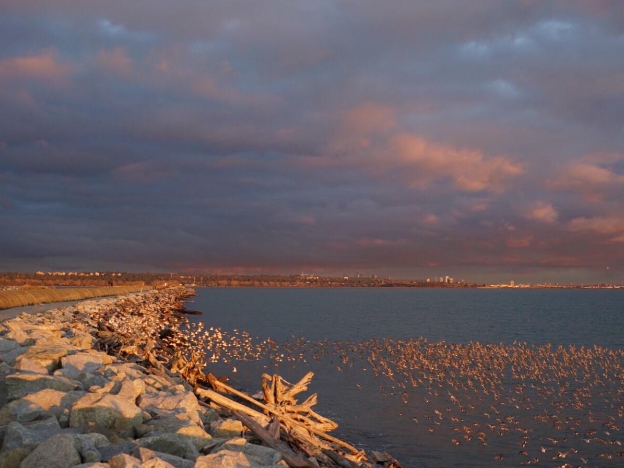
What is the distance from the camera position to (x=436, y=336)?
40.1 meters

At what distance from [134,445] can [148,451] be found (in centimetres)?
66

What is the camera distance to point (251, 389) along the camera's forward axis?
20282mm

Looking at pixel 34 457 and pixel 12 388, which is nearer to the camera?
pixel 34 457

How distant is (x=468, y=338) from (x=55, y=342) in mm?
31615

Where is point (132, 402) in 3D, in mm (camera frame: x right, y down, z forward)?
(-2831, 2679, 8393)

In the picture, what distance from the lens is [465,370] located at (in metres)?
23.6

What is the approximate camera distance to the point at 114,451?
21.3ft

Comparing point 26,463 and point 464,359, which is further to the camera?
point 464,359

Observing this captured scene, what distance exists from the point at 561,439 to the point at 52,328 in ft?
50.5

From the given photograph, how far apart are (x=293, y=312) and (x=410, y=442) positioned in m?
58.6

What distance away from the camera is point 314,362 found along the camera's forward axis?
88.4 ft

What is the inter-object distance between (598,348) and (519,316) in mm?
35796

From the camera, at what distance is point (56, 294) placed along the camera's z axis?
4550cm

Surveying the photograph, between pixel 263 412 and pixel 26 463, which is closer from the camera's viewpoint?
pixel 26 463

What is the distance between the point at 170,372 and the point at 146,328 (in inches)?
632

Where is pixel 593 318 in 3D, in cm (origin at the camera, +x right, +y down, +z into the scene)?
(3455, 1046, 6353)

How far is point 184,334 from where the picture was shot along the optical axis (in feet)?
117

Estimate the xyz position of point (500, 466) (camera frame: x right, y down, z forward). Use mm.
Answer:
(4413, 5442, 12136)

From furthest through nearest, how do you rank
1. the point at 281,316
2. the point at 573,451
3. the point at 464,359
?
the point at 281,316 → the point at 464,359 → the point at 573,451

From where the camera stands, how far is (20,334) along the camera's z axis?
1347 centimetres

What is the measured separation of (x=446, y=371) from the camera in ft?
76.8

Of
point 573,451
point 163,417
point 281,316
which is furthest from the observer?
point 281,316
